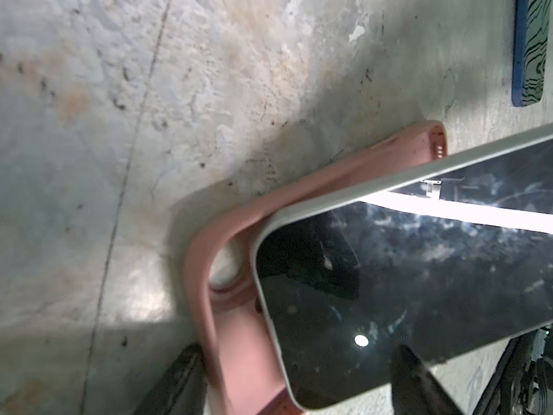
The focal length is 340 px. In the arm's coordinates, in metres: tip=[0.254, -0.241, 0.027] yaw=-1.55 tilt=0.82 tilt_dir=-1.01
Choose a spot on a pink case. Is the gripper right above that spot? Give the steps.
Pink case: pixel (254, 409)
Going straight down, the gripper lands at: (270, 348)
Gap right in the picture ≈ 0.002 m
Gap up in the picture ≈ -0.025 m
Picture right, in the arm's axes = (cos(yaw), sin(yaw)) = (cos(-1.55), sin(-1.55)) = (0.021, -1.000)
Picture up, in the arm's axes = (-sin(yaw), cos(yaw)) = (1.000, 0.021)
Move = gap right × picture right + gap up × picture up = 0.002 × (0.021, -1.000) + (-0.025) × (1.000, 0.021) = (-0.025, -0.003) m
New position = tip + move = (0.254, -0.241) + (-0.025, -0.003) = (0.229, -0.244) m
Distance to move = √((-0.025)² + (-0.003)²) = 0.025 m
Lined up (within 0.02 m)? 0.025 ≥ 0.02, so no
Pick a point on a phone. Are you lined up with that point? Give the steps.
Phone: pixel (438, 258)
Going straight down, the gripper lands at: (270, 348)
Gap right in the picture ≈ 0.043 m
Gap up in the picture ≈ 0.022 m
Picture right, in the arm's axes = (cos(yaw), sin(yaw)) = (cos(-1.55), sin(-1.55)) = (0.021, -1.000)
Picture up, in the arm's axes = (-sin(yaw), cos(yaw)) = (1.000, 0.021)
Move = gap right × picture right + gap up × picture up = 0.043 × (0.021, -1.000) + 0.022 × (1.000, 0.021) = (0.023, -0.043) m
New position = tip + move = (0.254, -0.241) + (0.023, -0.043) = (0.277, -0.284) m
Distance to move = √(0.023² + (-0.043)²) = 0.049 m
Lined up (within 0.02 m)? 0.049 ≥ 0.02, so no
